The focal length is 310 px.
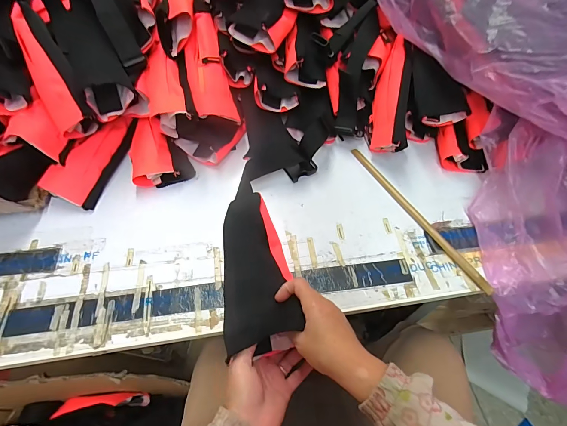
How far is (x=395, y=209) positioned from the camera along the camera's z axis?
55.3 cm

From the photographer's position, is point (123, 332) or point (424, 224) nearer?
point (123, 332)

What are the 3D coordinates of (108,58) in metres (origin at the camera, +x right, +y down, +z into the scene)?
(-0.297, -0.262, 0.532)

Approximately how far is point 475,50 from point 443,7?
8.2 cm

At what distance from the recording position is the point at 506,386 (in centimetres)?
102.4

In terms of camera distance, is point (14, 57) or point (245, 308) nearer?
point (245, 308)

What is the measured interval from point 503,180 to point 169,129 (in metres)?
0.58

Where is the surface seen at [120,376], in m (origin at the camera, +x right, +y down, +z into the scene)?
(-0.322, 0.323, 0.622)

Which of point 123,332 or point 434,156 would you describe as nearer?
point 123,332

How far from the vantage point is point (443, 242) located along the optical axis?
0.51m

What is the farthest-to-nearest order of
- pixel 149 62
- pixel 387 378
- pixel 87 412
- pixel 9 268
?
1. pixel 87 412
2. pixel 149 62
3. pixel 9 268
4. pixel 387 378

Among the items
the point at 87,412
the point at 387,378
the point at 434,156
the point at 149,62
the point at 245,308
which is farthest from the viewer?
the point at 87,412

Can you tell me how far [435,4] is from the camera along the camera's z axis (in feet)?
1.52

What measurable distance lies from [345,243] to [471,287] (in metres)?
0.20

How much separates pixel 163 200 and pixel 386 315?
0.70 metres

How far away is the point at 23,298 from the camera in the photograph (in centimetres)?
45.9

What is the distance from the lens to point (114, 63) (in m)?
0.53

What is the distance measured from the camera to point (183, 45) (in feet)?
1.82

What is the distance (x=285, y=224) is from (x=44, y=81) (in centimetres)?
44.2

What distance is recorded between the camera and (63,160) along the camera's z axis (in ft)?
1.74

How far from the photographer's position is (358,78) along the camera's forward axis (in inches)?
21.94

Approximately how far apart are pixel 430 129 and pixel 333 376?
497 millimetres

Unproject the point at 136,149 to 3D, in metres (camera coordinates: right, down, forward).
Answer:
(-0.269, -0.116, 0.576)
